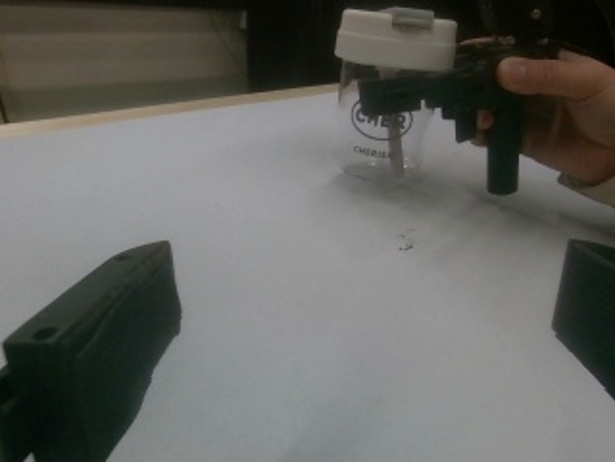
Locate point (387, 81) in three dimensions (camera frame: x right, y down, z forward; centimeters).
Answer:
(5.1, -9.6, 26.6)

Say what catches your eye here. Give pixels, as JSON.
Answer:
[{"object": "clear jar", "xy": [385, 129]}]

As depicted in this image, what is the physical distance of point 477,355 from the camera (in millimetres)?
192

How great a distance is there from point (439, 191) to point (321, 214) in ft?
0.382

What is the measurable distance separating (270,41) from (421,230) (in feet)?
4.943

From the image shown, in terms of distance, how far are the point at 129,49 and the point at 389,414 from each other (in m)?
1.649

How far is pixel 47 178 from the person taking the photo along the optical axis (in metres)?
0.304

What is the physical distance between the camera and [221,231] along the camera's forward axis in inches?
10.37

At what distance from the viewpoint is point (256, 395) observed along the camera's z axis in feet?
0.535

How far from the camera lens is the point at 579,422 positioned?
164 millimetres

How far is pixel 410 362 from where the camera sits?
0.184 metres

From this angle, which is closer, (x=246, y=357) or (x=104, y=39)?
(x=246, y=357)

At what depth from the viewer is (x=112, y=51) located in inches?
57.32

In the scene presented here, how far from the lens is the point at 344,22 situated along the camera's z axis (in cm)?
28.2

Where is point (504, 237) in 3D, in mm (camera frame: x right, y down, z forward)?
(140, 5, 290)

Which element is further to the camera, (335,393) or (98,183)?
(98,183)

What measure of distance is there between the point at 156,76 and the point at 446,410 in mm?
1715

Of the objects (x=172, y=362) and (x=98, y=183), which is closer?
(x=172, y=362)
